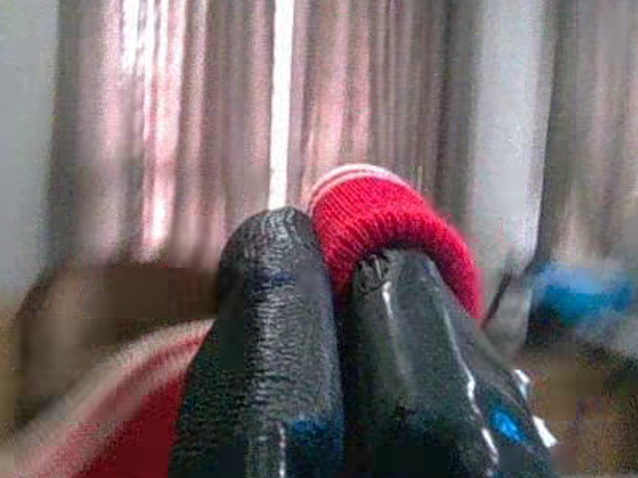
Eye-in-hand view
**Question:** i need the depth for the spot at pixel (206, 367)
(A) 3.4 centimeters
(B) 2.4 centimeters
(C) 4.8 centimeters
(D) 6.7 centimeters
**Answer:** D

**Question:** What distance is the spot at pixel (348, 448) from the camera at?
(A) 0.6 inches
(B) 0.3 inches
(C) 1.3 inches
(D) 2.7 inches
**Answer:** D

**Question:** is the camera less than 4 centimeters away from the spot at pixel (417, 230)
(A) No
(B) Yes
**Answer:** A

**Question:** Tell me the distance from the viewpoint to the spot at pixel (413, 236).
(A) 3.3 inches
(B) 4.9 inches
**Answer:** A

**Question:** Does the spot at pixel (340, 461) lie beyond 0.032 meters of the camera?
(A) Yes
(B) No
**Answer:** A

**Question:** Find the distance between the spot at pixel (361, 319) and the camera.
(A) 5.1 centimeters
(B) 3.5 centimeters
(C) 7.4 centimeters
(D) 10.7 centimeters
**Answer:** C

